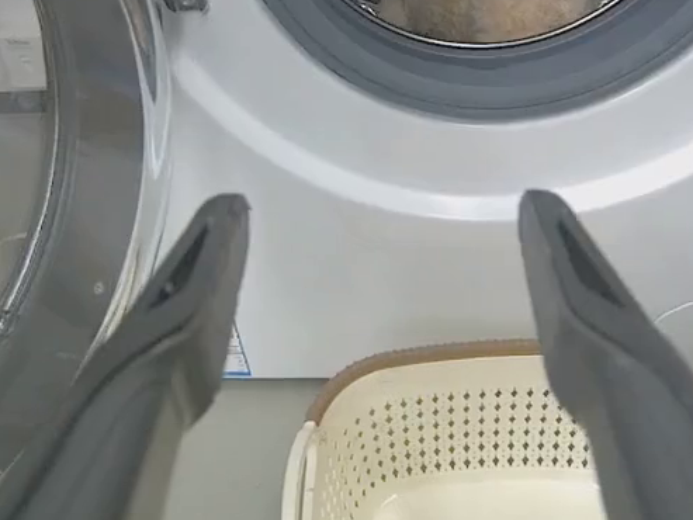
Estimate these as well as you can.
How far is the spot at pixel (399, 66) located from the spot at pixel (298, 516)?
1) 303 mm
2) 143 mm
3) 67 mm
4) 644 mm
1
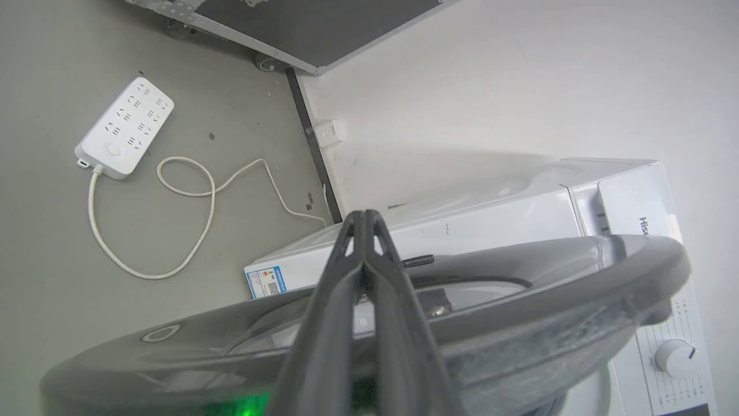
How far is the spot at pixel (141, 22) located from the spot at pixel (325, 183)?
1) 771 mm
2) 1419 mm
1
